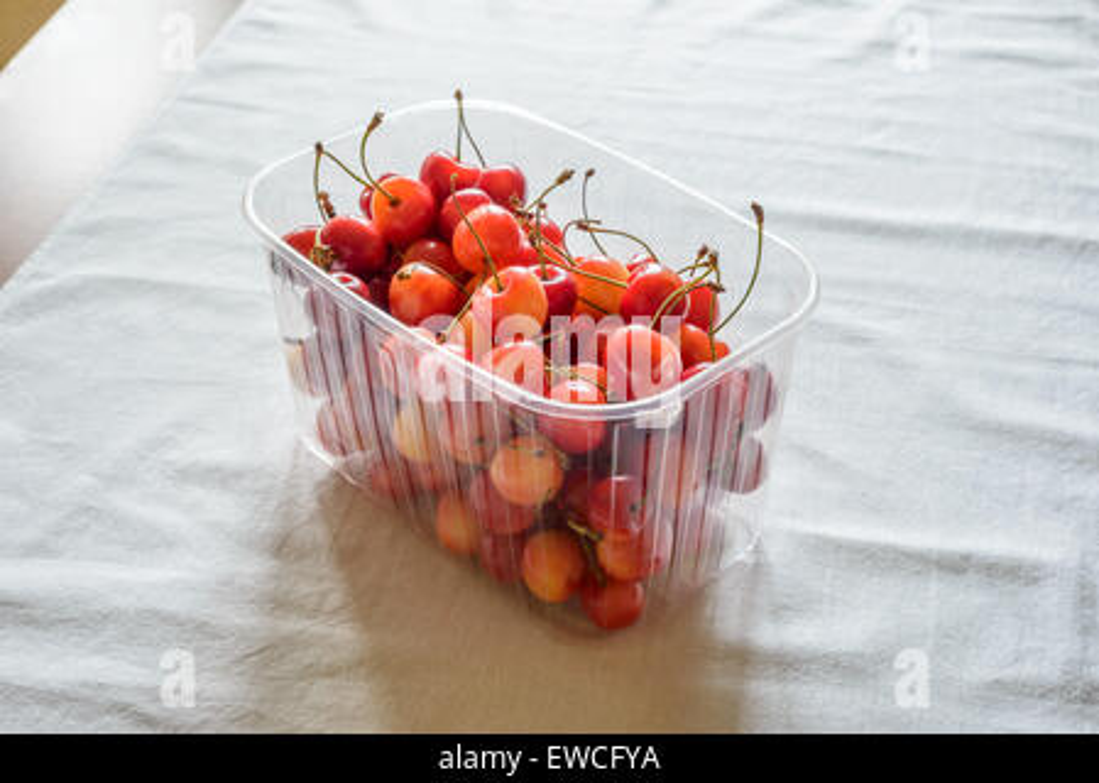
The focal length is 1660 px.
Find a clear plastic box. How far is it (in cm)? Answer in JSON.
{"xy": [461, 439], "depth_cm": 47.6}
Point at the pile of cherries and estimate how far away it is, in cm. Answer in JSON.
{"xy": [539, 348], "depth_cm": 46.6}
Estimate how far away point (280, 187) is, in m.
0.55
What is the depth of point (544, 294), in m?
0.49
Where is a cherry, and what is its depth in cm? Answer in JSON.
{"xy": [642, 363], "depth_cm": 45.9}
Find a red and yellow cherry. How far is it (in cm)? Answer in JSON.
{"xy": [527, 471], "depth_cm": 46.6}
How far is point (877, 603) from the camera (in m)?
0.51
